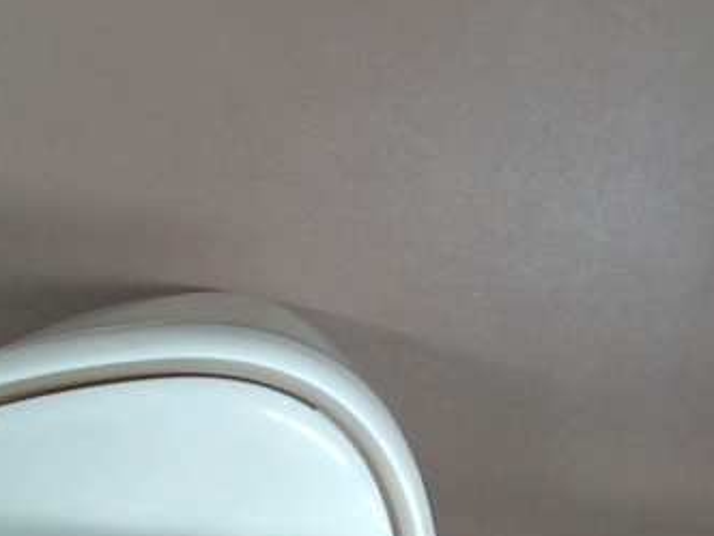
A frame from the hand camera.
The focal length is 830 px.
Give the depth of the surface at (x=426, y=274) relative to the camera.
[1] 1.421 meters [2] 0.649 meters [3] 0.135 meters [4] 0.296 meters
[4] 0.296 meters
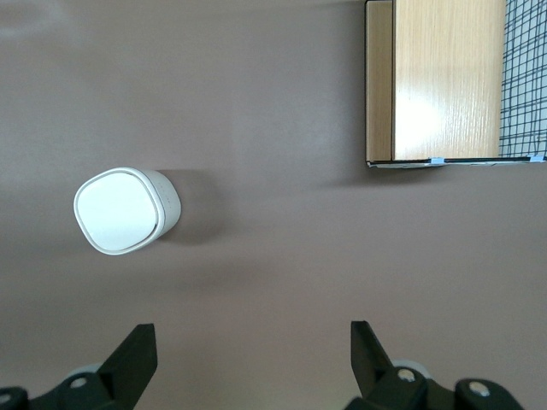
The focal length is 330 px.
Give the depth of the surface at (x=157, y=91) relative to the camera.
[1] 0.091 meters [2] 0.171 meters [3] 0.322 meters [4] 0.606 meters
[4] 0.606 meters
